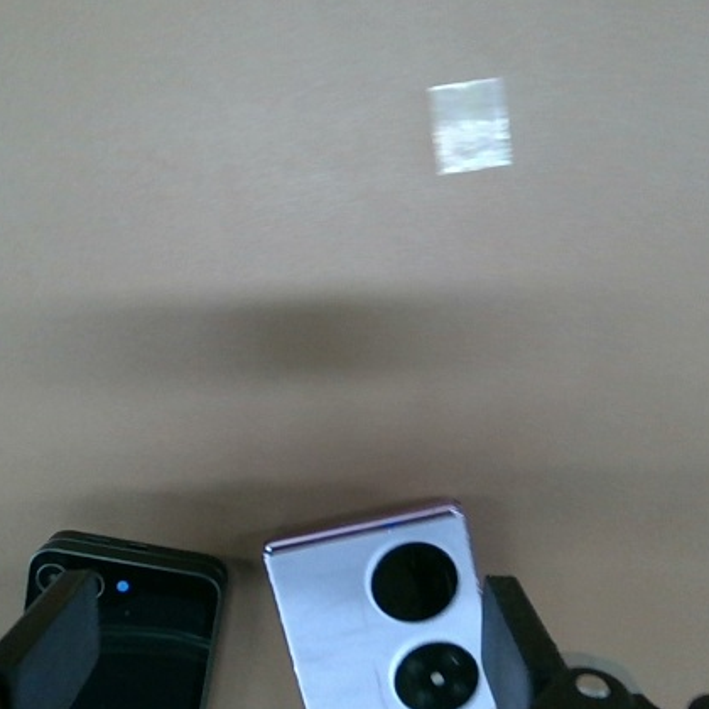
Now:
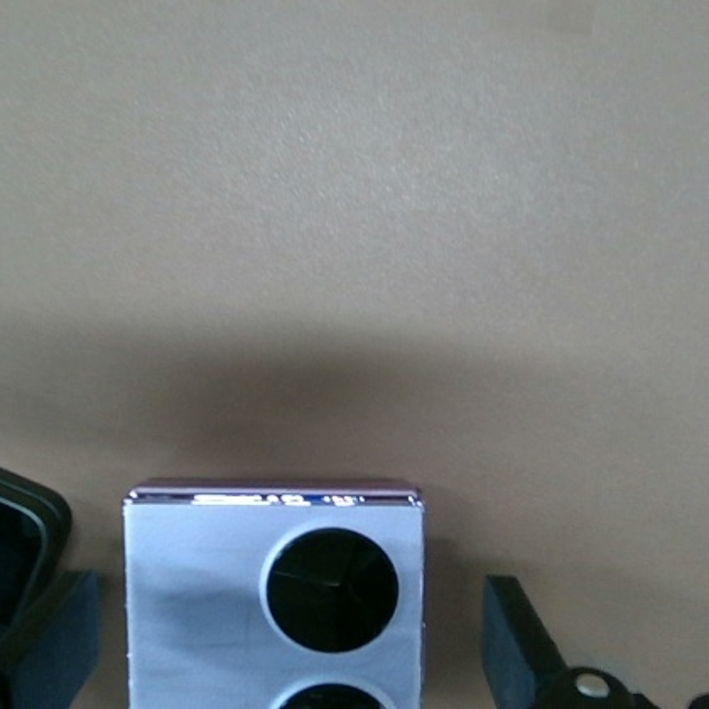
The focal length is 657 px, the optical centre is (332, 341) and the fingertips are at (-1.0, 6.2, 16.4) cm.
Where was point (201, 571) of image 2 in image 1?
[325, 588]
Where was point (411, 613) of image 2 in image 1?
[469, 585]
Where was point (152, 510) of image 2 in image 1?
[284, 557]
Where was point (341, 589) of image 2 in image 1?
[420, 579]
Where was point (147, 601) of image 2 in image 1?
[295, 616]
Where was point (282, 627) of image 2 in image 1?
[387, 612]
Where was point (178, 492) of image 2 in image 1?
[297, 541]
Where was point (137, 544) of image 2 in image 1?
[279, 581]
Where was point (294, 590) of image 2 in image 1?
[390, 586]
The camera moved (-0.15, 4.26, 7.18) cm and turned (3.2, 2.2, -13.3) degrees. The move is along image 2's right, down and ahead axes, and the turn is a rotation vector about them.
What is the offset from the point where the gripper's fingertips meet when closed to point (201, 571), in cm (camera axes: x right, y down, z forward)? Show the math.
Same point in image 1: (325, 588)
Lens distortion: small
Corrected for the turn = (325, 588) rotated by (-3.2, -2.2, 13.3) degrees = (237, 620)
Parallax in y = 620 - 571 = 49 px
Pixels from centre = 620 - 341 = 279 px
Depth = (focal length × move down - pixels from centre × move ahead) / parallax = (657 × 4.26 - 279 × 7.18) / 49 = (2798.82 - 2003.22) / 49 = 795.6 / 49 = 16.2 cm
Right of the camera = (x - centre x) × depth / focal length = (201 - 332) × 16.2 / 657 = -3.2 cm
Down from the camera = (y - centre y) × depth / focal length = (571 - 341) × 16.2 / 657 = 5.7 cm
From the fingertips = (right, down, depth) - fingertips = (-3.2, 5.7, 16.2) - (-1.0, 6.2, 16.4) = (-2.2, -0.5, -0.2) cm
Is that point where the fingertips would close? maybe
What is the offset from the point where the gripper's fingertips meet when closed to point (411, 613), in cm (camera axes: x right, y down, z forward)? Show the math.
Same point in image 1: (469, 585)
Lens distortion: small
Corrected for the turn = (469, 585) rotated by (-3.2, -2.2, 13.3) degrees = (381, 649)
Parallax in y = 649 - 613 = 36 px
Pixels from centre = 649 - 341 = 308 px
Depth = (focal length × move down - pixels from centre × move ahead) / parallax = (657 × 4.26 - 308 × 7.18) / 36 = (2798.82 - 2211.44) / 36 = 587.38 / 36 = 16.3 cm
Right of the camera = (x - centre x) × depth / focal length = (411 - 332) × 16.3 / 657 = 2.0 cm
Down from the camera = (y - centre y) × depth / focal length = (613 - 341) × 16.3 / 657 = 6.7 cm
From the fingertips = (right, down, depth) - fingertips = (2.0, 6.7, 16.3) - (-1.0, 6.2, 16.4) = (3.0, 0.5, -0.1) cm
Is that point where the fingertips would close? maybe
